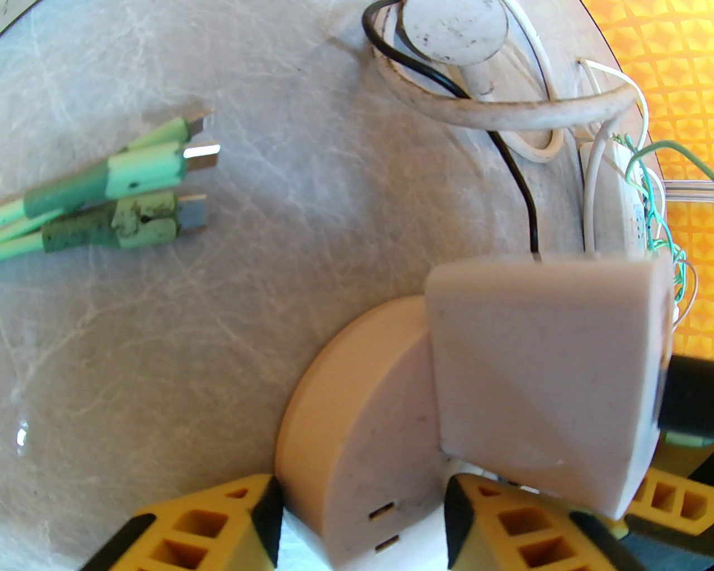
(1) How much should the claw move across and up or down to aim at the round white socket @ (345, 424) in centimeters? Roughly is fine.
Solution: Go 0 cm right and 2 cm up.
